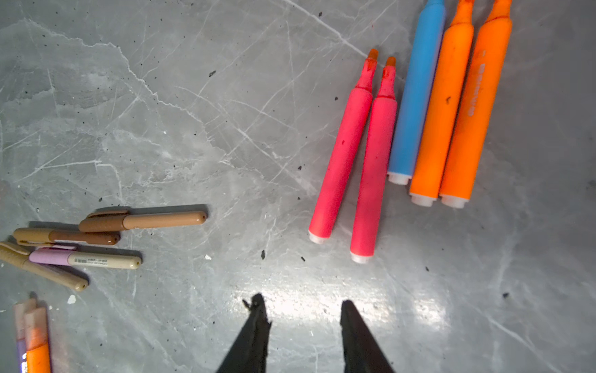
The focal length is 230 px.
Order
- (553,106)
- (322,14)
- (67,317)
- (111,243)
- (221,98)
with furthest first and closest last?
1. (67,317)
2. (111,243)
3. (221,98)
4. (322,14)
5. (553,106)

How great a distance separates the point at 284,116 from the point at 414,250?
124 mm

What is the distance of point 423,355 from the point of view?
0.493ft

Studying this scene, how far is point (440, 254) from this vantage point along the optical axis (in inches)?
5.72

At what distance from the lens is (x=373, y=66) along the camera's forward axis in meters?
0.14

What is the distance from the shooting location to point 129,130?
0.701 feet

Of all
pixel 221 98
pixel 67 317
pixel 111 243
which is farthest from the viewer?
pixel 67 317

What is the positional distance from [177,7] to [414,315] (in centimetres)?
28.9

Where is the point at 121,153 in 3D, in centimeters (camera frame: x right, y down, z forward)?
(-16.5, -3.0, 21.7)

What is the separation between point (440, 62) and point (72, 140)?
1.081 ft

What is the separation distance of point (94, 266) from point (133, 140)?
11.8 centimetres

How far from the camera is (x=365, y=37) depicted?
0.501 ft

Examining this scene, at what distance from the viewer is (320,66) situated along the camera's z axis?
0.16 meters

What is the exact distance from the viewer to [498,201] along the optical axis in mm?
135

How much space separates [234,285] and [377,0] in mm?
220

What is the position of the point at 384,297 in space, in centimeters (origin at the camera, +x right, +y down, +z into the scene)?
(5.9, 7.0, 15.6)

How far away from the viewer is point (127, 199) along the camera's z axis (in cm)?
21.8

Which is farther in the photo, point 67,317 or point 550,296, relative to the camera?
point 67,317

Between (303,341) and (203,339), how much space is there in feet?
0.29

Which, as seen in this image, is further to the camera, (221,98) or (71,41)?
(71,41)

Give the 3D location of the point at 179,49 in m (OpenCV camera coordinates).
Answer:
(-0.101, -0.110, 0.195)

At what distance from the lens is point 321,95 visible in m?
0.16

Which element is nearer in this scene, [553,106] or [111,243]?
[553,106]
